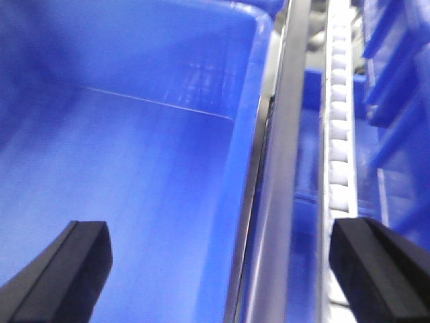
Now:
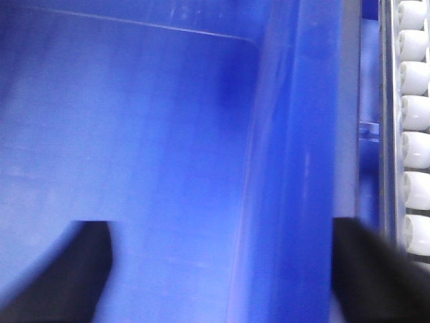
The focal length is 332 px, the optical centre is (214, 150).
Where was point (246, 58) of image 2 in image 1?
[226, 128]
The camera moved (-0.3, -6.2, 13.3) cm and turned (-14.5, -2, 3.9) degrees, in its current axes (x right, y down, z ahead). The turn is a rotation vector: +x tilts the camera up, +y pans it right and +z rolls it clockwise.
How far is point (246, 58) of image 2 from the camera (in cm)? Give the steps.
Match in image 1: (226, 128)
Lens distortion: small
Without the rotation = (226, 128) rotated by (14.5, 2, -3.9) degrees = (234, 39)
Parallax in y = 39 − 58 = -19 px
Pixels from centre = 39 − 150 = -111 px
Depth = (focal length × move down − pixels from centre × move ahead) ÷ parallax = (332 × (-6.2) − (-111) × 13.3) ÷ (-19) = (-2058.4 − (-1476.3)) ÷ (-19) = -582.1 ÷ (-19) = 30.6 cm
